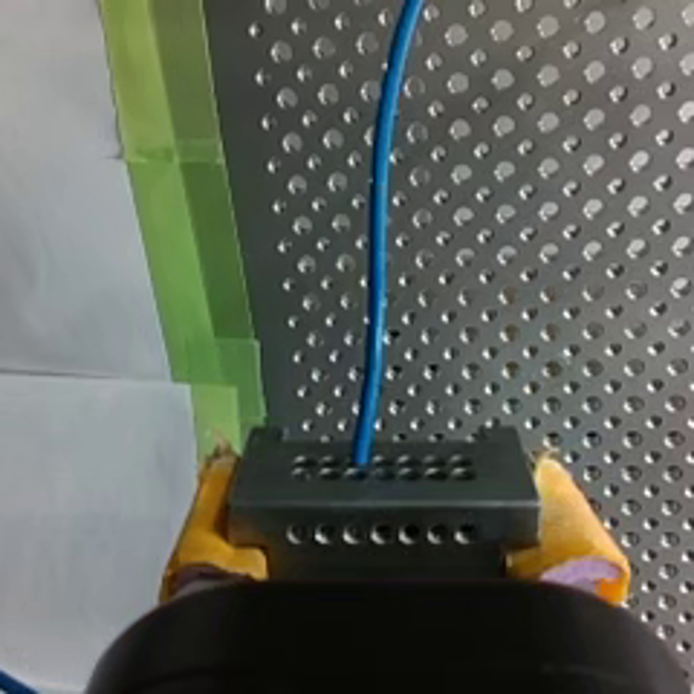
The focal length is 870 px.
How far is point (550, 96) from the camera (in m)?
0.389
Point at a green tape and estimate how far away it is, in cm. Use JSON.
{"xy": [177, 209], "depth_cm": 43.7}
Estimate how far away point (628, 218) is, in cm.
40.5
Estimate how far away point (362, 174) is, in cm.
41.6
